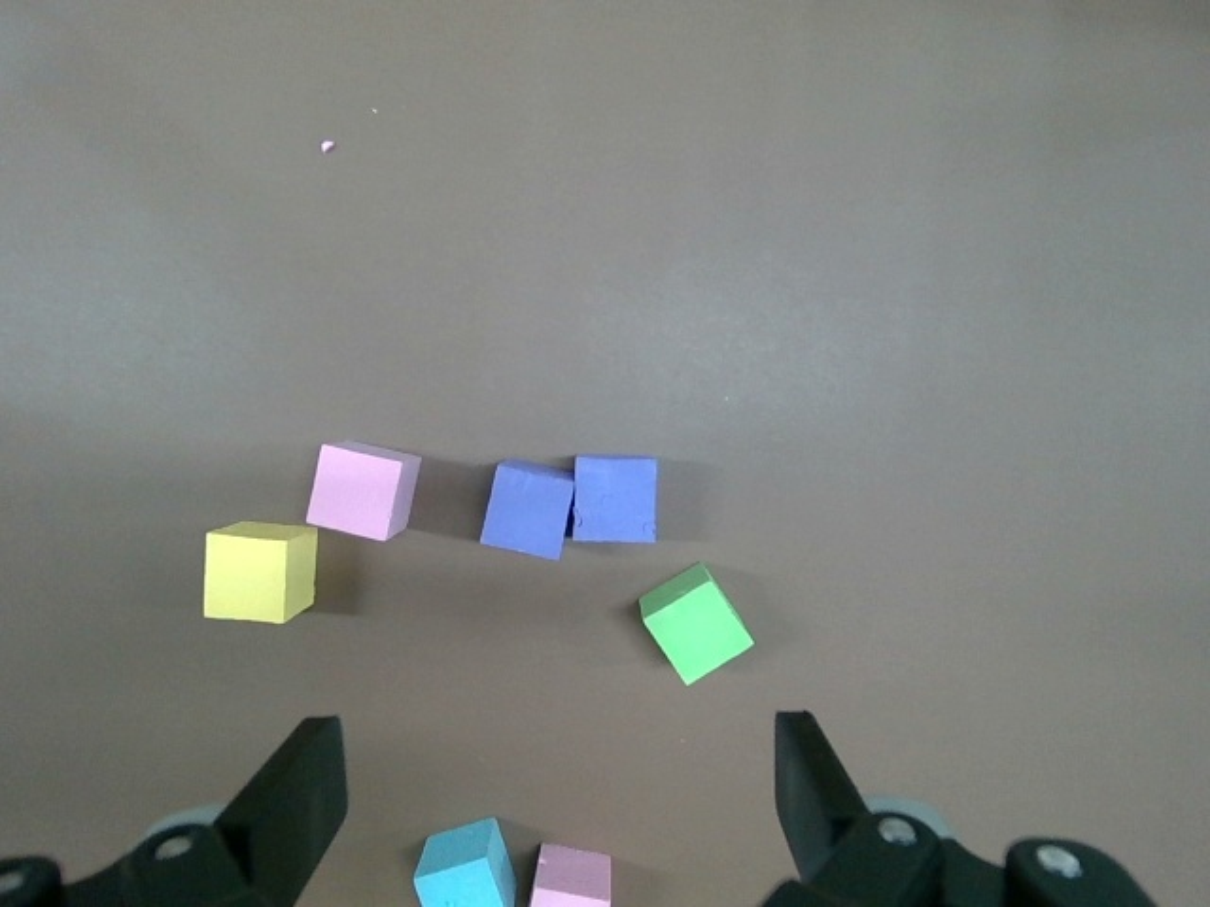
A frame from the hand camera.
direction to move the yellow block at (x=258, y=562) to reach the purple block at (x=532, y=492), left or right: right
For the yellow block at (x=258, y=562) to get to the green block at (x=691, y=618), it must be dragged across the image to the right.
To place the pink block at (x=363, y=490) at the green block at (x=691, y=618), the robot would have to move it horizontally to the right in the image.
